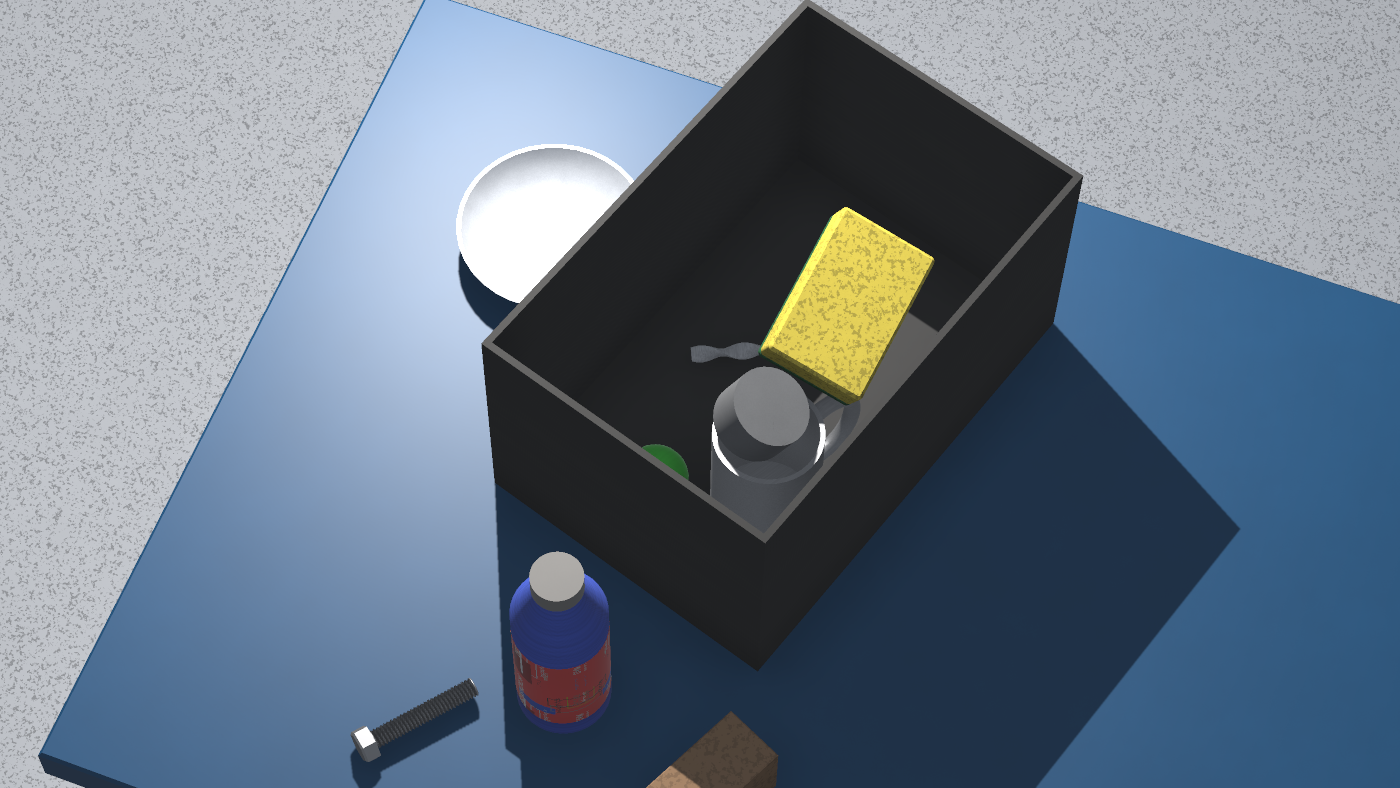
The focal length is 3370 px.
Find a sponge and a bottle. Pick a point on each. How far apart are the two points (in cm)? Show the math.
Sponge: at (846, 306), depth: about 193.9 cm
Bottle: at (561, 645), depth: about 185.5 cm
Offset in the image plane: about 24.8 cm
Depth offset = 193.9 - 185.5 = 8.4 cm
Total distance = sqrt(offset in the image plane^2 + depth offset^2) = sqrt(24.8^2 + 8.4^2) = 26.2 cm
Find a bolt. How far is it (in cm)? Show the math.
Pixel: (410, 720)
Edges: (356, 748), (476, 688)
Apparent size = sqrt((476 - 356)^2 + (748 - 688)^2) = 134 px
Physical size: about 7.8 cm
Depth = focal length * physical size / apparent size = 3370 * 7.8 / 134 = 196.2 cm
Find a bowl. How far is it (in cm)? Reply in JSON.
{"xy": [533, 212], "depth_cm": 211.9}
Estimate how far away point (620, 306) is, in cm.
202.4
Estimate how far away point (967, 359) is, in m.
1.96
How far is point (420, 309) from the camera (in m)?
2.09
